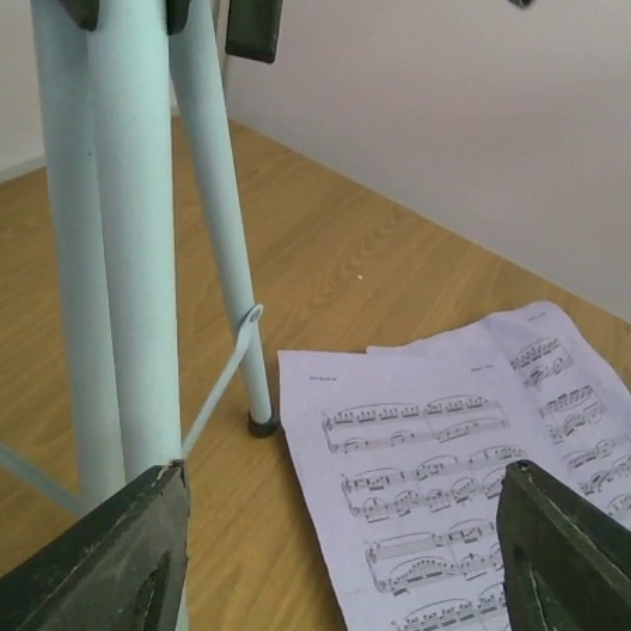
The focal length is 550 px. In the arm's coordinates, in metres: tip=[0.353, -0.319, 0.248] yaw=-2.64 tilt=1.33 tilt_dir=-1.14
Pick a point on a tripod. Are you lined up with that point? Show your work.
Tripod: pixel (122, 25)
Where the gripper would land, going straight down: below the picture
Error right in the picture ≈ -0.049 m
Error up in the picture ≈ 0.045 m
Picture right, in the arm's axes = (cos(yaw), sin(yaw)) = (cos(-2.64), sin(-2.64)) = (-0.877, -0.481)
Picture up, in the arm's axes = (-sin(yaw), cos(yaw)) = (0.481, -0.877)
Move = error right × picture right + error up × picture up = -0.049 × (-0.877, -0.481) + 0.045 × (0.481, -0.877) = (0.065, -0.016) m
Goal = tip + move = (0.353, -0.319) + (0.065, -0.016) = (0.418, -0.335) m
Distance to move = √(0.065² + (-0.016)²) = 0.067 m
Lined up (within 0.02 m)? 0.067 ≥ 0.02, so no
